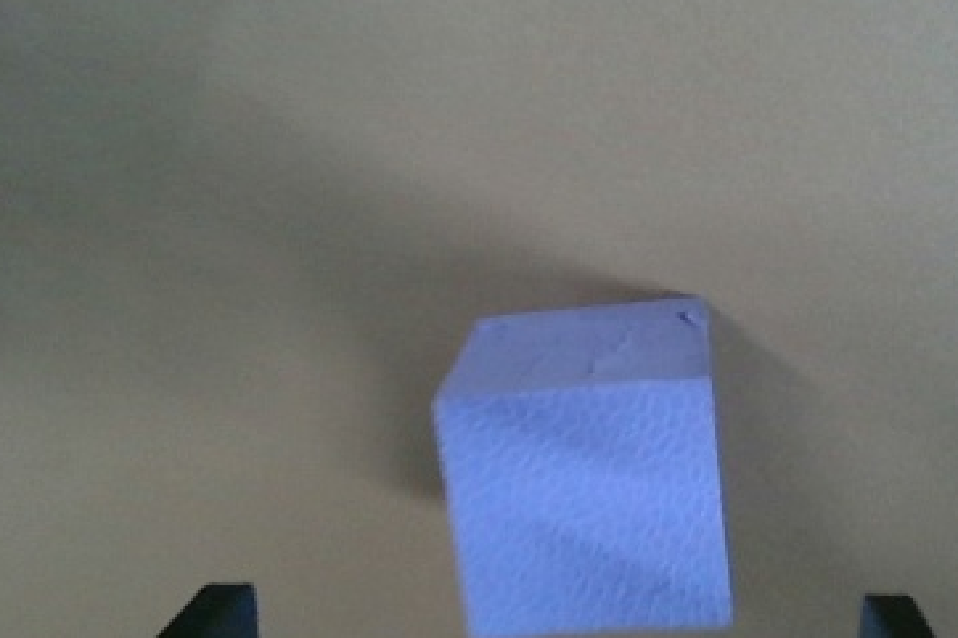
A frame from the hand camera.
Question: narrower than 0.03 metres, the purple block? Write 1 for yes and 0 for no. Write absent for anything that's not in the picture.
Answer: 0

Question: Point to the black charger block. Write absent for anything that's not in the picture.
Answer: absent

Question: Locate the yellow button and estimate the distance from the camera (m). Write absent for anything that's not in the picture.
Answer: absent

